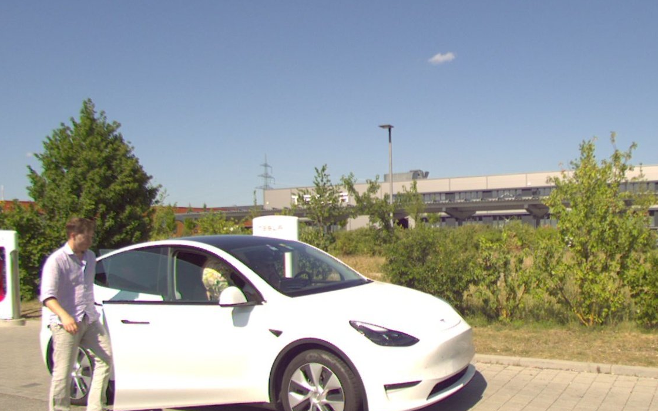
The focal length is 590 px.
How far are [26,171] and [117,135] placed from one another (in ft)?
10.1

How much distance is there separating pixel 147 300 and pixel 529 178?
68534 mm

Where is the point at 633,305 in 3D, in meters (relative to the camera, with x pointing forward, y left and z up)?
(7.98, -4.42, -1.41)

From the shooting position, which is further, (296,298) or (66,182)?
(66,182)

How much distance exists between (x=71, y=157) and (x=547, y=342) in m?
16.6

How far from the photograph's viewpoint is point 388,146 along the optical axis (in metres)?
20.7

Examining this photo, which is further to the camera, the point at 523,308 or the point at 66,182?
the point at 66,182

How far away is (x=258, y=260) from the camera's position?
628 cm

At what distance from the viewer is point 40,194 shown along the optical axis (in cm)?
1949

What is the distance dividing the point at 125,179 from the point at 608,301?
16106 mm

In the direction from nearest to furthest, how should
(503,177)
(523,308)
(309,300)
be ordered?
(309,300) → (523,308) → (503,177)

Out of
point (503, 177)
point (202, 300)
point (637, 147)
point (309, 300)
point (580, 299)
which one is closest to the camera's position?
point (309, 300)

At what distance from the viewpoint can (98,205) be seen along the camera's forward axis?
1931cm

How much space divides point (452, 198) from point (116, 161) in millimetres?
58477

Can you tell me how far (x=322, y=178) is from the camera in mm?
35028

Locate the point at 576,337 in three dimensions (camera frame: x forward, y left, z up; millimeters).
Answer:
(7682, -3426, -1775)

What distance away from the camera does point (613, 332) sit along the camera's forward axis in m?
7.62

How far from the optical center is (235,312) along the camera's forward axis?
4848 mm

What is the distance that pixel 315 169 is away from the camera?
35.4 meters

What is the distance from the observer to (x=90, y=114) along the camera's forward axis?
20.3 m

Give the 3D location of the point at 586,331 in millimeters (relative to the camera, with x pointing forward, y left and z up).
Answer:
(7830, -3633, -1724)

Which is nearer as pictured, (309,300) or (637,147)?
(309,300)

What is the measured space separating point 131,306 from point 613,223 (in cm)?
588
